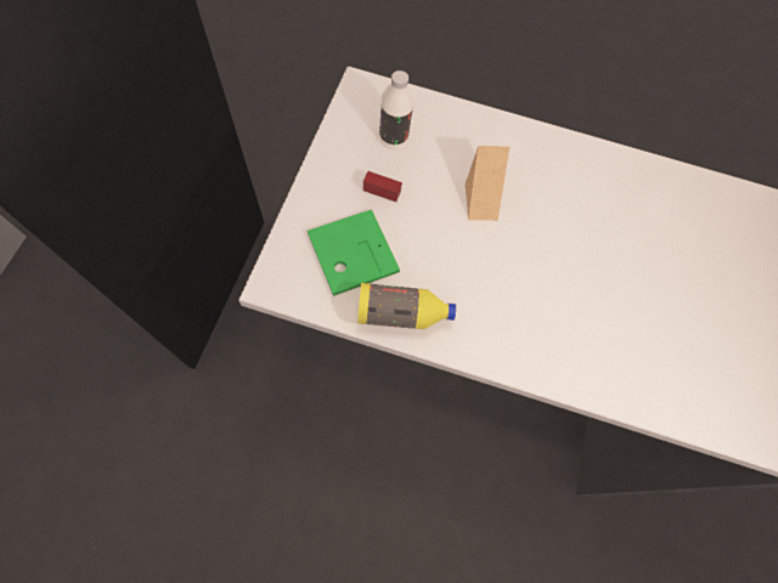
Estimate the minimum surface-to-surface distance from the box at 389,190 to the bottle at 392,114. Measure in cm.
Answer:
9.0 cm
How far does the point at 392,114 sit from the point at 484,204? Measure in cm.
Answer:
24.3 cm
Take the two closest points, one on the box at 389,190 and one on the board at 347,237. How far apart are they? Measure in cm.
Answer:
3.9 cm
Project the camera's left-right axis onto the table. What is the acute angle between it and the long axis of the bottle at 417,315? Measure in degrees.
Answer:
4°
